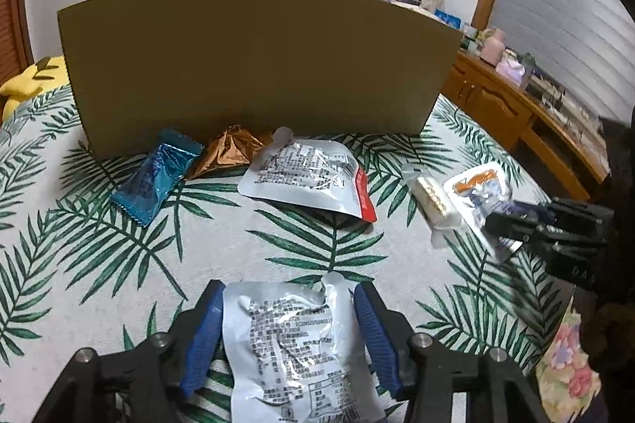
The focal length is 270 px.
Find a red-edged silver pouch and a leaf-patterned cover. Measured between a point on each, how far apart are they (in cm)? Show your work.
Red-edged silver pouch: pixel (302, 174), depth ≈ 16.5 cm
Leaf-patterned cover: pixel (63, 277), depth ≈ 11.1 cm
Gap across the image ≈ 14.8 cm
Depth gap = 16.5 - 11.1 = 5.4 cm
Distance = √(gap across the image² + depth gap²) = √(14.8² + 5.4²) = 15.8 cm
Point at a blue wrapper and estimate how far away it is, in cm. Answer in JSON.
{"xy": [156, 179], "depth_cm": 15.2}
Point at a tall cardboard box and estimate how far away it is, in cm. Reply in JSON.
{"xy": [258, 64], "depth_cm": 15.5}
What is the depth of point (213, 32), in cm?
12.8
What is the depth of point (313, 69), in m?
0.169
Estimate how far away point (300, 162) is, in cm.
16.8
